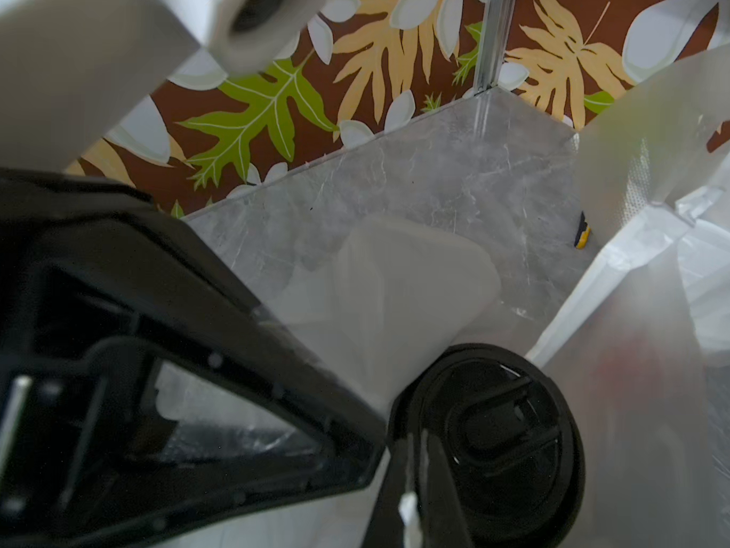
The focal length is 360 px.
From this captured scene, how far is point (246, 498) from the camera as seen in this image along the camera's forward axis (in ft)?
0.292

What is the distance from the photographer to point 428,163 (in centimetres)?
54.5

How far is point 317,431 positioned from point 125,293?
48 millimetres

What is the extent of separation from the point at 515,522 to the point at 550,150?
0.551 metres

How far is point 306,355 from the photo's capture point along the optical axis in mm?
96

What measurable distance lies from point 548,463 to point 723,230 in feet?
0.636

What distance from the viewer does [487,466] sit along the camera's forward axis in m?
0.142

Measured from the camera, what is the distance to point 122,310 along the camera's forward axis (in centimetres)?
6.7

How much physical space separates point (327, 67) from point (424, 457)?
55.7 centimetres

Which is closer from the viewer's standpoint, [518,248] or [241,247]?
[518,248]

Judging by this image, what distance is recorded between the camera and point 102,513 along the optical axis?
8.1 cm

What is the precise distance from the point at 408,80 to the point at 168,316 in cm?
65.8

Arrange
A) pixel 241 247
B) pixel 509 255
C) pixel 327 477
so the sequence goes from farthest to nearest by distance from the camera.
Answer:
1. pixel 241 247
2. pixel 509 255
3. pixel 327 477

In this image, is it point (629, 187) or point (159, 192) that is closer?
point (629, 187)

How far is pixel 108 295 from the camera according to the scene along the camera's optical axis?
66 mm

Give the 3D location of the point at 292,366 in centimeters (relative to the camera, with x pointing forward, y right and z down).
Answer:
(8.5, -1.6, 1.9)

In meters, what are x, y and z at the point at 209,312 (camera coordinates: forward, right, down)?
(0.078, -0.031, 0.007)

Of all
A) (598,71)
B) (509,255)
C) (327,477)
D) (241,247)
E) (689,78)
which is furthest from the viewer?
(598,71)

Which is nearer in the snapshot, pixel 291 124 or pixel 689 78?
pixel 689 78

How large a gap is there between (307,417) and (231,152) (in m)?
0.526

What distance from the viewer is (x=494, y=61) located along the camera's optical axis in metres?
0.671

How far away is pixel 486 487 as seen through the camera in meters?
0.141

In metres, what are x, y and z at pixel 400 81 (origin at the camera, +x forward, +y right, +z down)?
(0.619, 0.066, -0.318)
